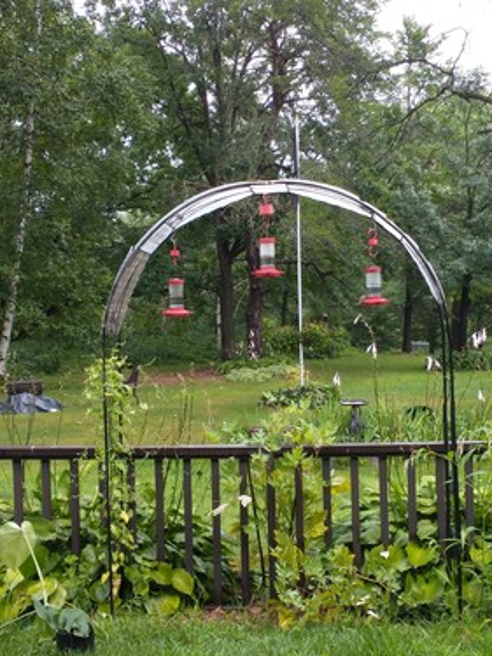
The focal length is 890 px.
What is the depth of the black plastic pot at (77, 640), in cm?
328.7
